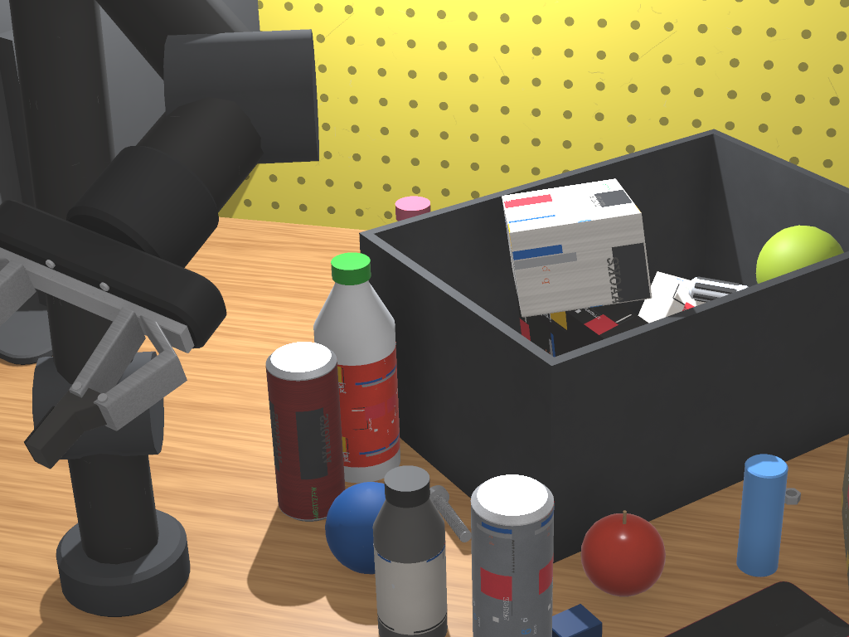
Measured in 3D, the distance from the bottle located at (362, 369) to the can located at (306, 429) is 2.8 inches.
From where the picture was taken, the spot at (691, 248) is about 57.0 inches away.
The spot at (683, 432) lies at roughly 45.2 inches from the camera.
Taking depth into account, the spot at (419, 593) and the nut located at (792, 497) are 13.0 inches apart.
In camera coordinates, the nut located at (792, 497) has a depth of 46.4 inches.
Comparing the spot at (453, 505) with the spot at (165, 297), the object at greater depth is the spot at (453, 505).
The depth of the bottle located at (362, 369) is 46.2 inches.
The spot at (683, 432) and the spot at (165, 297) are 21.0 inches apart.
